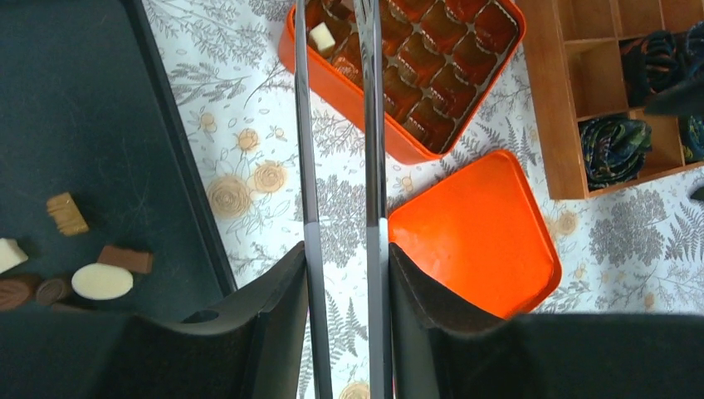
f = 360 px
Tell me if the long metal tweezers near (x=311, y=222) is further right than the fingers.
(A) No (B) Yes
(A)
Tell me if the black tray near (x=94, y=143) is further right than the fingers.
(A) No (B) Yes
(A)
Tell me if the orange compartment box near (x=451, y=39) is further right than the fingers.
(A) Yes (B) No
(A)
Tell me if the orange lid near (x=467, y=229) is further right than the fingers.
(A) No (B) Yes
(B)
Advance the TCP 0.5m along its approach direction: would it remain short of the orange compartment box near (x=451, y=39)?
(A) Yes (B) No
(B)
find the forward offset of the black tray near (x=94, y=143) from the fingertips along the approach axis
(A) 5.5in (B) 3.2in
(A)
